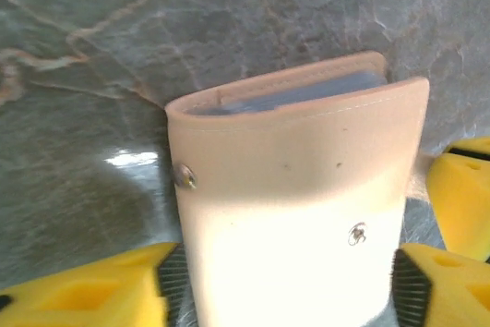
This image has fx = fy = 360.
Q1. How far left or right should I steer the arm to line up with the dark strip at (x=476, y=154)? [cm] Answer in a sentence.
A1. The left-right offset of the dark strip at (x=476, y=154) with respect to the end effector is 7 cm to the right.

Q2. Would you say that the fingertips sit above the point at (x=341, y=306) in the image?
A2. Yes.

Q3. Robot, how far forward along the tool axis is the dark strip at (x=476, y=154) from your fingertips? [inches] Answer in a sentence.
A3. Along the tool axis, the dark strip at (x=476, y=154) sits beyond the tool tip by 2 in.

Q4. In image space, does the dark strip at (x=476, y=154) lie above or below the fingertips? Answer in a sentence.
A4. The dark strip at (x=476, y=154) appears above the fingertips in the camera image.

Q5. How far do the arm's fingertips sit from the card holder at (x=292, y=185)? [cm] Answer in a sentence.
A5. Distance from the claw tips to the card holder at (x=292, y=185) is estimated at 2 cm.

